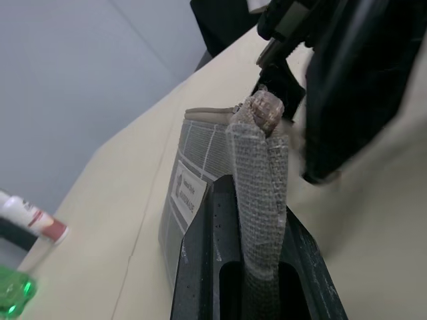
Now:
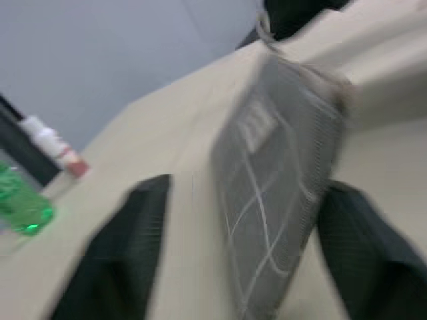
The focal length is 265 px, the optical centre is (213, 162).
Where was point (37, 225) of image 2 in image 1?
[17, 306]
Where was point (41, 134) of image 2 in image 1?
[6, 205]
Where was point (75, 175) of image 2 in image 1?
[52, 238]
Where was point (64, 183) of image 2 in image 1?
[43, 248]
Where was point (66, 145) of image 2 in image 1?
[36, 210]
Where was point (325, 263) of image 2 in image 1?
on the gripper
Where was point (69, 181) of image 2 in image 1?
[48, 246]
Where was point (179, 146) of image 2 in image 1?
[148, 189]
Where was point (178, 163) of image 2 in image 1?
[149, 209]
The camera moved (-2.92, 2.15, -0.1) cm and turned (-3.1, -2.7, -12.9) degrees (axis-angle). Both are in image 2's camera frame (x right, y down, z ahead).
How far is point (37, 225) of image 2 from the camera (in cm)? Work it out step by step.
Match in image 1: (17, 306)
Lens distortion: small
Without the rotation = (17, 306) rotated by (3.1, 2.7, 12.9) degrees = (16, 241)
Shift in x = 16 − 37 = -21 px
Pixels from centre = 16 − 213 = -197 px
Depth = (focal length × move right − pixels from centre × move ahead) ÷ shift = (265 × (-2.92) − (-197) × (-0.1)) ÷ (-21) = (-773.8 − 19.7) ÷ (-21) = -793.5 ÷ (-21) = 37.8 cm
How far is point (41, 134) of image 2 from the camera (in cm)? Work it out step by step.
Match in image 1: (6, 205)
Lens distortion: small
Without the rotation = (6, 205) rotated by (3.1, 2.7, 12.9) degrees = (23, 145)
Shift in x = 23 − 41 = -18 px
Pixels from centre = 23 − 213 = -190 px
Depth = (focal length × move right − pixels from centre × move ahead) ÷ shift = (265 × (-2.92) − (-190) × (-0.1)) ÷ (-18) = (-773.8 − 19) ÷ (-18) = -792.8 ÷ (-18) = 44.0 cm
